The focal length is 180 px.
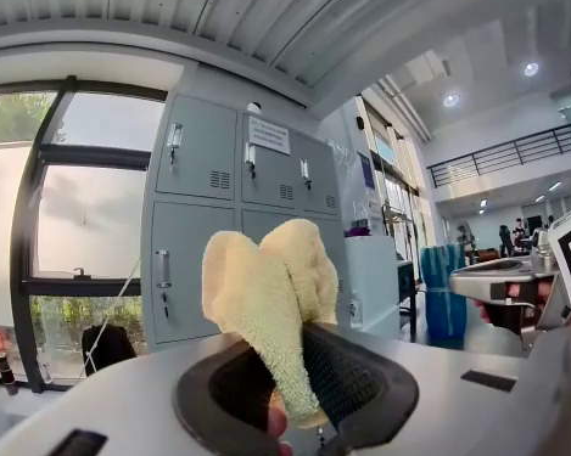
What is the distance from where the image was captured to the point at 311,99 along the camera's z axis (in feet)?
5.41

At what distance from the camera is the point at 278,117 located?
57.92 inches

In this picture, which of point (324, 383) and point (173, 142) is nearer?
point (324, 383)

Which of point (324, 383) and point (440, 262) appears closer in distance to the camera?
point (324, 383)

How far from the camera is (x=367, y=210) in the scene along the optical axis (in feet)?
3.96

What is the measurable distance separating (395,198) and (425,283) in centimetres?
251.2

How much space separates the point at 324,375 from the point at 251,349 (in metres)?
0.04

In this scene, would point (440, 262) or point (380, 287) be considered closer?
point (380, 287)

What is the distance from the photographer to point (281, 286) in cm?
9.3

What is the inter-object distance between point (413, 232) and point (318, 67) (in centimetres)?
376.9

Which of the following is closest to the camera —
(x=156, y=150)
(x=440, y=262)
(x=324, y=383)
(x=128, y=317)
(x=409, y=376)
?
(x=409, y=376)

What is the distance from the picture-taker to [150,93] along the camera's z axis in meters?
1.06

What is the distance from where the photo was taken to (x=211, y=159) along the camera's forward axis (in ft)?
1.98

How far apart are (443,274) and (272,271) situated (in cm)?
195.4

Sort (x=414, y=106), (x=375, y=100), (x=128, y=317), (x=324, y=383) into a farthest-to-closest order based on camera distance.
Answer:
(x=414, y=106), (x=375, y=100), (x=128, y=317), (x=324, y=383)

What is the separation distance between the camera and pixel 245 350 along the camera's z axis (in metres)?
0.07

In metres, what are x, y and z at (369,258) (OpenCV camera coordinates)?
(0.465, 0.167, 0.955)

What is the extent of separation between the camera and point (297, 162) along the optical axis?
856 millimetres

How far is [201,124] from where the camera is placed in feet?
1.96

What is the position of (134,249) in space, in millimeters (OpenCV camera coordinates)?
(-914, 125, 928)

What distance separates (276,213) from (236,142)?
0.32 m

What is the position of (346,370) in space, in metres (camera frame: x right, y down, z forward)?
(0.025, 0.059, 0.062)

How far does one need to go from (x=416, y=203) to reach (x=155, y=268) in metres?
6.00
